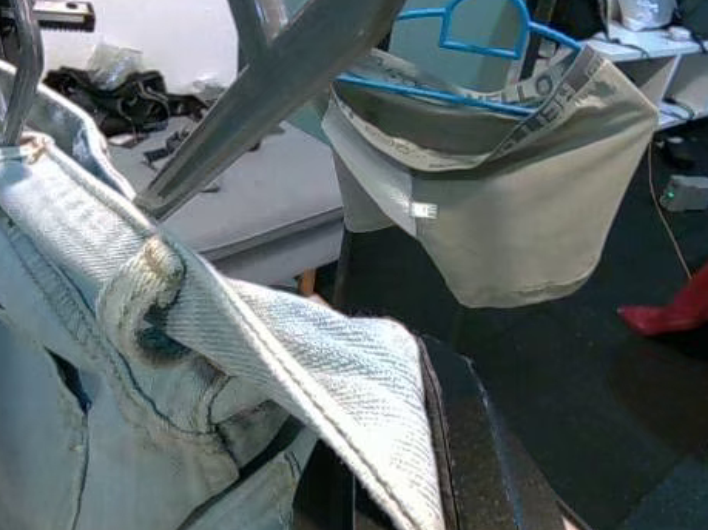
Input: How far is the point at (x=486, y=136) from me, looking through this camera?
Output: 61.5 centimetres
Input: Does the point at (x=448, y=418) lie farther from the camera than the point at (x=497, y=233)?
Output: no
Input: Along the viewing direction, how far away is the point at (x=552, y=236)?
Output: 63.1 centimetres
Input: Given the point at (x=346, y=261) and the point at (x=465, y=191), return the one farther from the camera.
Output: the point at (x=346, y=261)
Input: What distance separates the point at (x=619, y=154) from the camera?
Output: 60.6 centimetres
